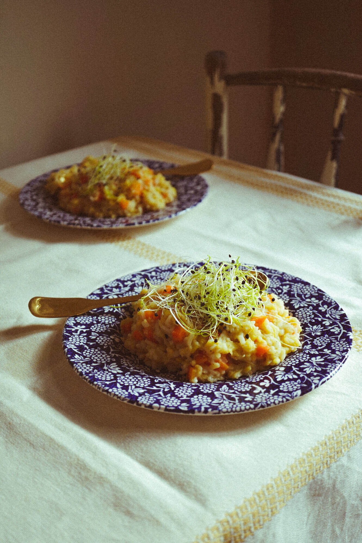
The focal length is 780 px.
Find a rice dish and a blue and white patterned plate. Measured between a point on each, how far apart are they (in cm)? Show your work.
Rice dish: pixel (210, 325), depth ≈ 65.5 cm
Blue and white patterned plate: pixel (222, 396), depth ≈ 60.6 cm
Offset in the image plane ≈ 5.2 cm
Depth offset = 65.5 - 60.6 = 4.9 cm
Total distance = √(offset in the image plane² + depth offset²) = √(5.2² + 4.9²) = 7.1 cm
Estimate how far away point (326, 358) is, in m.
0.638
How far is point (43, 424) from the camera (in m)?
0.626
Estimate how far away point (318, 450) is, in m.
0.592
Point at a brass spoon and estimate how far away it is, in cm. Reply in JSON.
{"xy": [88, 304], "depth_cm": 73.6}
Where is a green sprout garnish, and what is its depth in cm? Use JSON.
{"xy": [211, 296], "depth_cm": 67.3}
